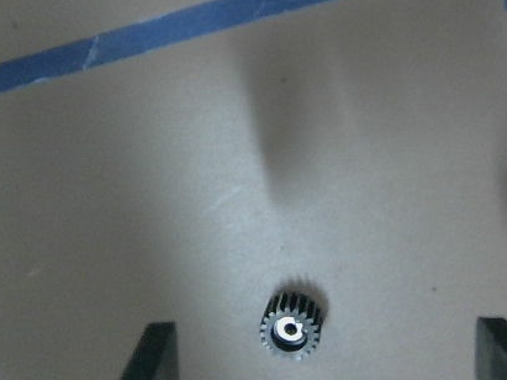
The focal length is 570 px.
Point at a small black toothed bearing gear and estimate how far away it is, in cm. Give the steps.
Position in the image: (291, 325)
Edges: (284, 355), (299, 294)
Size in pixels = sqrt((299 - 284)^2 + (355 - 294)^2) = 63 px
True size ≈ 2.3 cm
Distance from the camera = focal length * true size / size in pixels = 570 * 2.3 / 63 = 20.8 cm
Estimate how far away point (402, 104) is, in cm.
18.6
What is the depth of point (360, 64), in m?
0.18
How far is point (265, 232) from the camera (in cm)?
20.4
